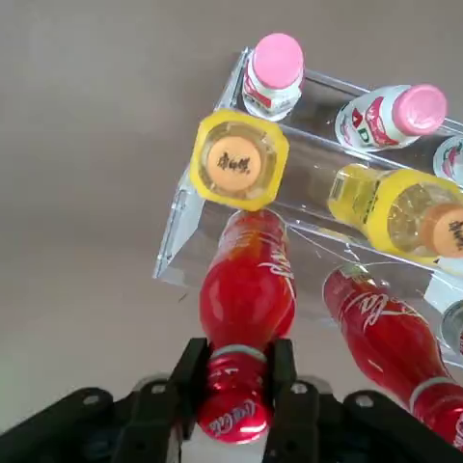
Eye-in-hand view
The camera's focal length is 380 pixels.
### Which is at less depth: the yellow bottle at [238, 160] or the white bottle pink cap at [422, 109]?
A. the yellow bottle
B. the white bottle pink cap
A

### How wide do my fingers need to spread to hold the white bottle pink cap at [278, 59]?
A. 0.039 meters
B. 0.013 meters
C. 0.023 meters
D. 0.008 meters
A

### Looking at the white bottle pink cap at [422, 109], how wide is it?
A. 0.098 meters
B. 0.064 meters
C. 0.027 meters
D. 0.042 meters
D

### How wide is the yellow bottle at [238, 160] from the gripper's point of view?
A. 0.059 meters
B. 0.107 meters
A

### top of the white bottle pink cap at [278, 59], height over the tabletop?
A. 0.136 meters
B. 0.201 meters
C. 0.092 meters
B

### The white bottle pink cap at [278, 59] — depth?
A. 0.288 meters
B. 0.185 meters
A

